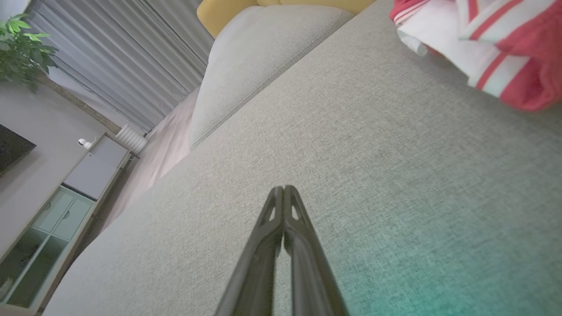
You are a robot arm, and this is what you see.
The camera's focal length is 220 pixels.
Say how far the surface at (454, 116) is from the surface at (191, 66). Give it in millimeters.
3680mm

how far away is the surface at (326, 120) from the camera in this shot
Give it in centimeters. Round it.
19cm

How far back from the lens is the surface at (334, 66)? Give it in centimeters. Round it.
25cm

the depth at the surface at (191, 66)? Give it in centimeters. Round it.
314cm

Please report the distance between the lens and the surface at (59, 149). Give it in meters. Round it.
2.23m

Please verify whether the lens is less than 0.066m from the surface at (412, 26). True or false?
False

